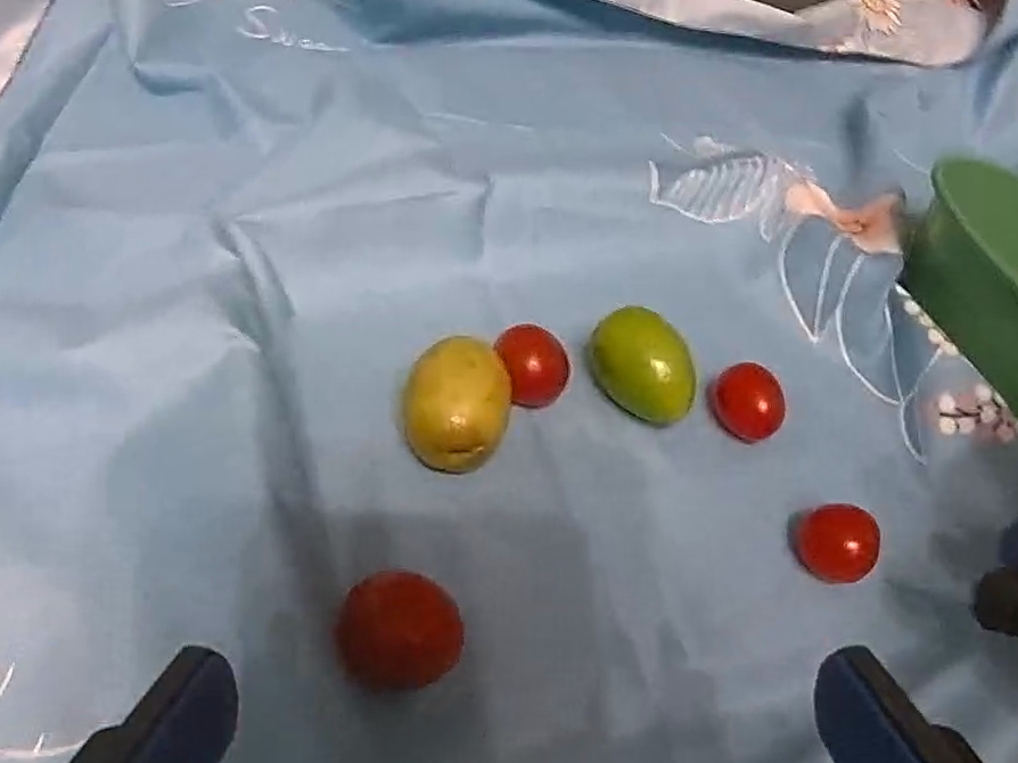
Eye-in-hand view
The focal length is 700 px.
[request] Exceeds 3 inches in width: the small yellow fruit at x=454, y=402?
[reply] No.
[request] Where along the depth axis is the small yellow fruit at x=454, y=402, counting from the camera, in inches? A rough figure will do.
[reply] Approximately 8 inches.
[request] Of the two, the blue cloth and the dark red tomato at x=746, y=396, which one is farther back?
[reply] The dark red tomato.
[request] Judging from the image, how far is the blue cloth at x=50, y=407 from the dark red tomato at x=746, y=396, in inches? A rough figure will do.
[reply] Approximately 10 inches.
